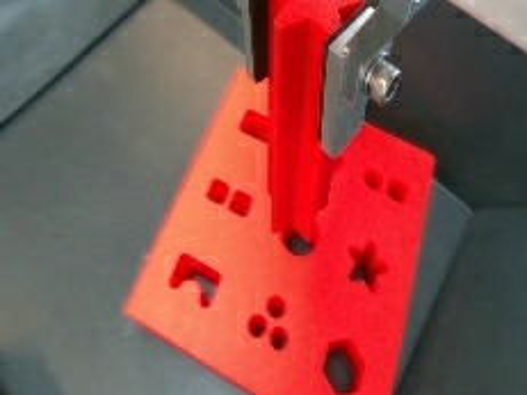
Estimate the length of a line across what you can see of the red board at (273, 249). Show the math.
True size ≈ 22.8 cm
Edges: (175, 203), (404, 311)
Size in pixels = √((404 - 175)² + (311 - 203)²) = 253 px
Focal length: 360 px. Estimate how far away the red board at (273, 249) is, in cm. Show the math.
Depth = focal length · true size / size in pixels = 360 · 22.8 / 253 = 32.4 cm
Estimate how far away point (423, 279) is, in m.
0.377
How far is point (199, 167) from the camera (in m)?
0.365
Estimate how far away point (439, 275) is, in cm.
37.9
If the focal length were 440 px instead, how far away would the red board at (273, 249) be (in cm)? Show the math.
Depth = focal length · true size / size in pixels = 440 · 22.8 / 253 = 39.7 cm
